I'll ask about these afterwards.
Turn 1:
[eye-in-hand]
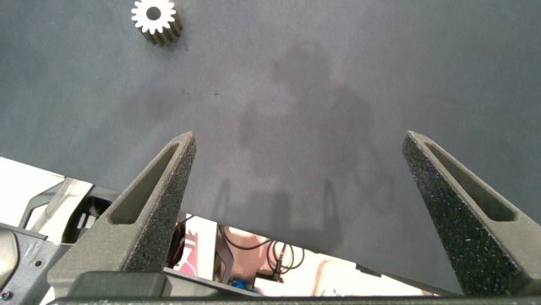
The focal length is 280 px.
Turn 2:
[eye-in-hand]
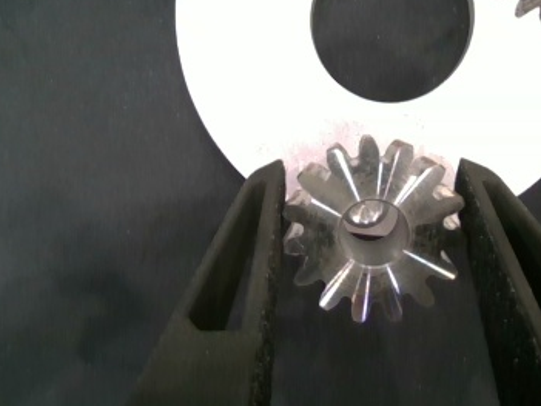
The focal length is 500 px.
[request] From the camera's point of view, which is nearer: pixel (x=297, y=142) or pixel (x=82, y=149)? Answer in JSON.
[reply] {"answer": "pixel (x=297, y=142)"}
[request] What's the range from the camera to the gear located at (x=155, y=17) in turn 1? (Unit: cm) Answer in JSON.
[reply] {"answer_cm": 27.2}
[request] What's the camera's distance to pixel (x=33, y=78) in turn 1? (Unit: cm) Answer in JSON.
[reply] {"answer_cm": 27.6}
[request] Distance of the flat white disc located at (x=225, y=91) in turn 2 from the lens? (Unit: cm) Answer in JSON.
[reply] {"answer_cm": 16.2}
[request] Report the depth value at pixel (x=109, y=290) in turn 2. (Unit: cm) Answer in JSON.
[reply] {"answer_cm": 19.6}
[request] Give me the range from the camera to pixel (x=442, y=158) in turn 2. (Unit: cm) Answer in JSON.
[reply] {"answer_cm": 15.3}
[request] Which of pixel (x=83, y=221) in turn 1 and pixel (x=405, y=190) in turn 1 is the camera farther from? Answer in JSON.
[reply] {"answer": "pixel (x=83, y=221) in turn 1"}
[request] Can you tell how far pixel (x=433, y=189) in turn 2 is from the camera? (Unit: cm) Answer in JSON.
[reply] {"answer_cm": 10.6}
